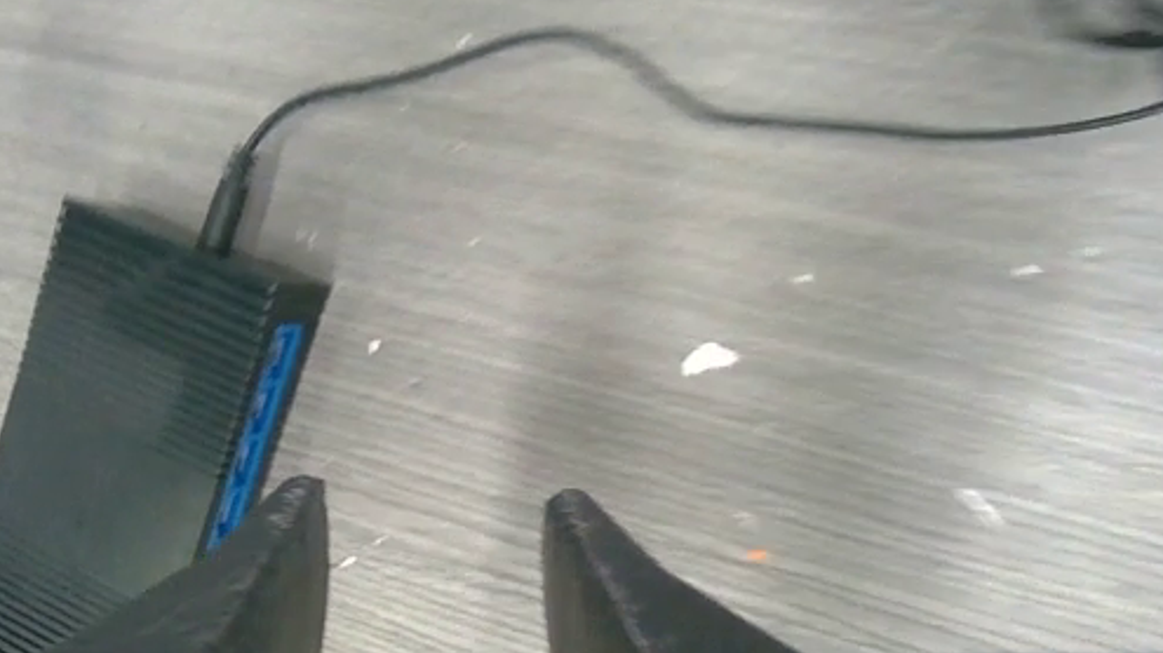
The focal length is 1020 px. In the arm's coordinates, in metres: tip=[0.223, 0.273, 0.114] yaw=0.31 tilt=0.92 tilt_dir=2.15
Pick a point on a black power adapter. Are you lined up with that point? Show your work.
Black power adapter: pixel (170, 330)
Where the gripper would land if it went straight down: (577, 464)
Gap right in the image: about -0.095 m
Gap up in the image: about 0.032 m
Image right, in the arm's axes = (cos(yaw), sin(yaw)) = (cos(0.31), sin(0.31)) = (0.952, 0.305)
Image up, in the arm's axes = (-sin(yaw), cos(yaw)) = (-0.305, 0.952)
Move = gap right * image right + gap up * image up = -0.095 * (0.952, 0.305) + 0.032 * (-0.305, 0.952) = (-0.100, 0.001) m
Target = tip + move = (0.223, 0.273) + (-0.100, 0.001) = (0.123, 0.274) m
Distance to move = sqrt((-0.100)^2 + 0.001^2) = 0.100 m
Lined up (within 0.02 m)? 0.100 >= 0.02, so no
